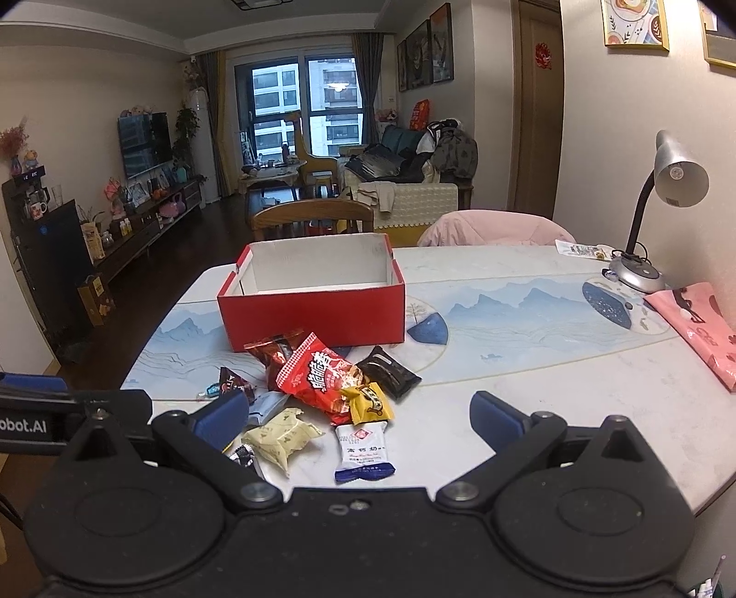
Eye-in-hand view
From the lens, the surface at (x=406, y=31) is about 303 centimeters away.
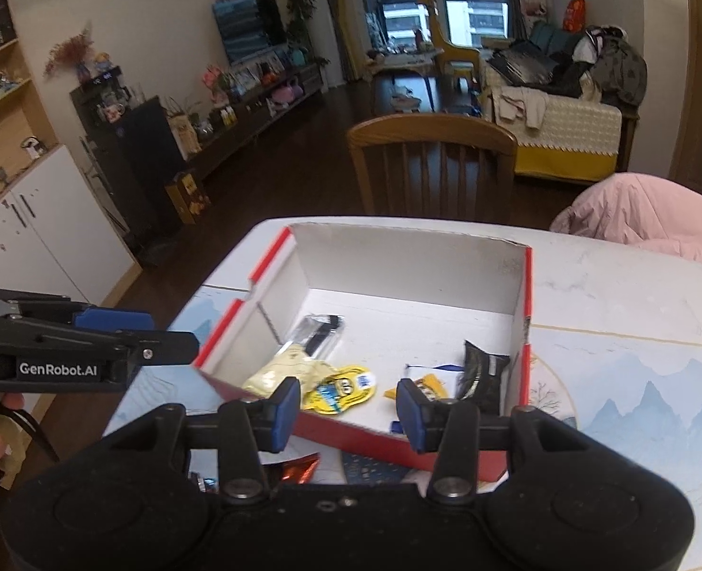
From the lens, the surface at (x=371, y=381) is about 36 centimeters away.
